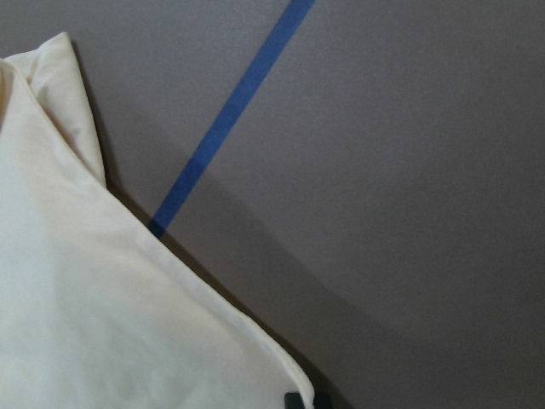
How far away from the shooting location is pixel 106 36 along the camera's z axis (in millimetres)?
218

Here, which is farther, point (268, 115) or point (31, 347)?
point (31, 347)

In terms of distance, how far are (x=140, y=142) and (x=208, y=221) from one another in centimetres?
5.8

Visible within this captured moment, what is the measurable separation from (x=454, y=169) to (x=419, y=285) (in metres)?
0.047

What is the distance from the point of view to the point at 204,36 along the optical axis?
19.3 centimetres

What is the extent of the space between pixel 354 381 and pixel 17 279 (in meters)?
0.188

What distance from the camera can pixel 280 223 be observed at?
17.4cm

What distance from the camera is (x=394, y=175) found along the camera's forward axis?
0.157 metres

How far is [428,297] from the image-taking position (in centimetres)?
15.0

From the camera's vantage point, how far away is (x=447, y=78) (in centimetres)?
15.1

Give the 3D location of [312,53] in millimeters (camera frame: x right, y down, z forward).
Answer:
(17, -65, 172)

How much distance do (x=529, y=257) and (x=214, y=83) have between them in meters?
0.151

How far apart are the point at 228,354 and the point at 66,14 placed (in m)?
0.212

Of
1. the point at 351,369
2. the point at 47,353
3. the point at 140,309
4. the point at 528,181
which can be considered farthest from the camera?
the point at 47,353

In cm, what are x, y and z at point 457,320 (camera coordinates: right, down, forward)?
(6.8, 4.4, 14.6)

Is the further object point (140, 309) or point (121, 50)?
point (121, 50)

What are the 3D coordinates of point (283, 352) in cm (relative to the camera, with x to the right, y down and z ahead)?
(0.4, 6.2, 16.4)

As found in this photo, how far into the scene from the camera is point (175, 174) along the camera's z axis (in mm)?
196

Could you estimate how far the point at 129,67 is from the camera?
0.210 metres

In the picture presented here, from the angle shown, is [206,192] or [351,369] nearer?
[351,369]

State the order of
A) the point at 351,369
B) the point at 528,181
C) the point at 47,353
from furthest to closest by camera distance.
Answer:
the point at 47,353, the point at 351,369, the point at 528,181

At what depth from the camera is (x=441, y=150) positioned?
0.496 ft

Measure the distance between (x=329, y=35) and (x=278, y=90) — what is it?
32mm
